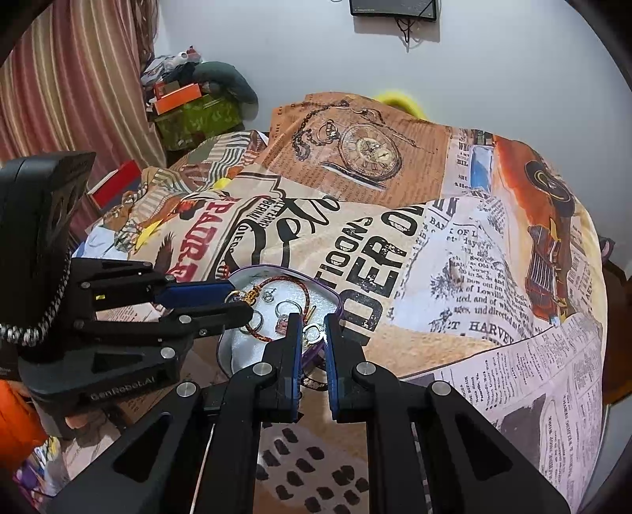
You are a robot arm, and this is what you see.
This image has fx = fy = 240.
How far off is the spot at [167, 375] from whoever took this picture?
8.5 cm
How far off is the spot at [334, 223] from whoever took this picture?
29.4 cm
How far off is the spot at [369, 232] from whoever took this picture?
24.3 cm
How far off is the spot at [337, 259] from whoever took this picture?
22.9 cm
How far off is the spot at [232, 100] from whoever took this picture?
128.7 cm
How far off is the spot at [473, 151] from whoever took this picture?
44.8 cm
